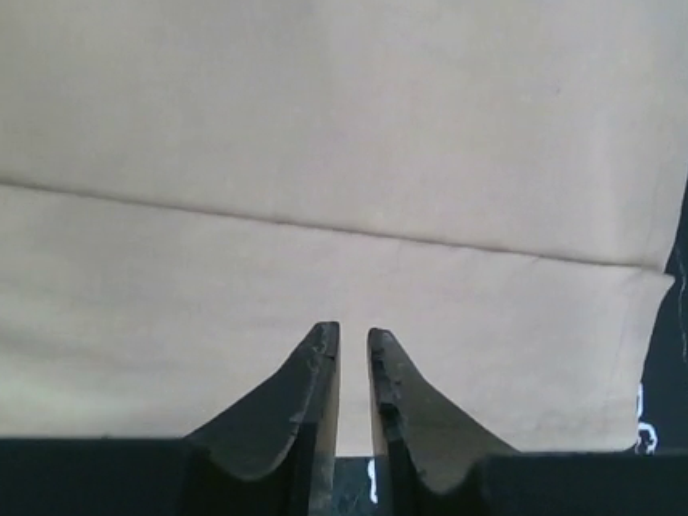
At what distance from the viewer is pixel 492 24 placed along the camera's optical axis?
0.310 m

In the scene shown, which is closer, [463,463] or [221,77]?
[463,463]

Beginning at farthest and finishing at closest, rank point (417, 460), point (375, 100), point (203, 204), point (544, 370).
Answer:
point (544, 370)
point (375, 100)
point (203, 204)
point (417, 460)

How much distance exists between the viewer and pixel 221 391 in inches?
11.01

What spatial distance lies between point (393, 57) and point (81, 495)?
0.281m

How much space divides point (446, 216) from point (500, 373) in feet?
0.315

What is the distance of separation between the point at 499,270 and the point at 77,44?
8.79 inches

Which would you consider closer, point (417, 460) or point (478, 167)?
point (417, 460)

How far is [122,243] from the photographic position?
255 mm

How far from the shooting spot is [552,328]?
354 millimetres

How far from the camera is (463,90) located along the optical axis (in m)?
0.309

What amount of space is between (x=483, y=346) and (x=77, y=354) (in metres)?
0.199

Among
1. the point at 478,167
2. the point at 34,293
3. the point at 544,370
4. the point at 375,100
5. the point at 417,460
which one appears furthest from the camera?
the point at 544,370

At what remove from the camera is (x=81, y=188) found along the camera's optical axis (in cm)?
24.7

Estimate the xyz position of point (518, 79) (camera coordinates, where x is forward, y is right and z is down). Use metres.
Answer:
(0.321, 0.090, -0.092)

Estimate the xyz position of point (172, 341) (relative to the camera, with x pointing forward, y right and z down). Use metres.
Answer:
(0.268, -0.073, 0.036)

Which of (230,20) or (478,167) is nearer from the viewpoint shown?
(230,20)

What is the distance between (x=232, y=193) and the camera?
27.0 centimetres

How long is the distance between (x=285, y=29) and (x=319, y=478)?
215 mm

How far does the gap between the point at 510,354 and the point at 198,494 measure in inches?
12.62

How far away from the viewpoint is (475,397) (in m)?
0.338

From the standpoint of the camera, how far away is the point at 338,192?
289mm

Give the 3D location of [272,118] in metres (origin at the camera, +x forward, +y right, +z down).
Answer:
(0.273, -0.031, -0.060)
